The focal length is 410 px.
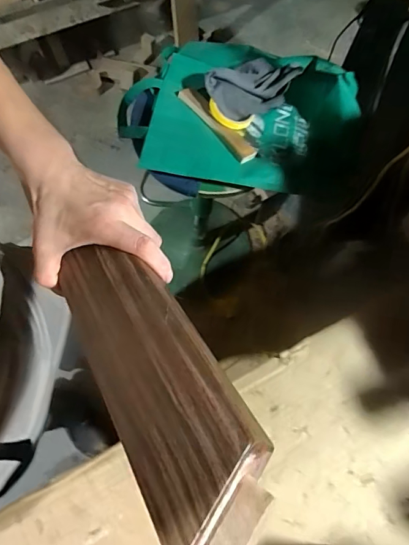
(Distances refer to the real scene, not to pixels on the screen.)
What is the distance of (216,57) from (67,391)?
1.039m

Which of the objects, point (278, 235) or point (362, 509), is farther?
point (278, 235)

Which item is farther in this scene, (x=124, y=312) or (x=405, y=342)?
(x=405, y=342)

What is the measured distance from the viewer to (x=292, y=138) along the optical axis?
72.1 centimetres

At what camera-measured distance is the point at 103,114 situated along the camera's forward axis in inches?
64.50

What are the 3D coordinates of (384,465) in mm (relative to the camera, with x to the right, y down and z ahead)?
(227, 233, 575)

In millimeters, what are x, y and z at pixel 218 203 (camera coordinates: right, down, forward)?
(41, -297, 1521)

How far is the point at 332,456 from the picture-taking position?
57.2 cm

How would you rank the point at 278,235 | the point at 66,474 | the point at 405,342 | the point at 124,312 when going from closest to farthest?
the point at 124,312 → the point at 66,474 → the point at 405,342 → the point at 278,235

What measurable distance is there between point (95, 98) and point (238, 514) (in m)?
1.763

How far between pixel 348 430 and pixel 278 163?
0.424 metres

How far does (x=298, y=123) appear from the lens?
73.3 centimetres

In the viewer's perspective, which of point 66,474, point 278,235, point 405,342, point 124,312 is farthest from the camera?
point 278,235

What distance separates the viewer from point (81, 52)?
1.825 meters

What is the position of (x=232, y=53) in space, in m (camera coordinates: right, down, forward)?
(0.053, -0.465, 0.777)

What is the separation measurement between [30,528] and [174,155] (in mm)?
569

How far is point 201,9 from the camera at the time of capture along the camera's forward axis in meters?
1.819

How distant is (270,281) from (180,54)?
0.836 metres

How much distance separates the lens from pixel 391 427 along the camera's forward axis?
58.3cm

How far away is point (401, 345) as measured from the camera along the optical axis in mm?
642

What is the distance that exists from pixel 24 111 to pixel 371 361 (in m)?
0.535

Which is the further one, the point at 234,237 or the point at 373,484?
the point at 234,237

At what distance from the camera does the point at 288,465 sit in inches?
22.26
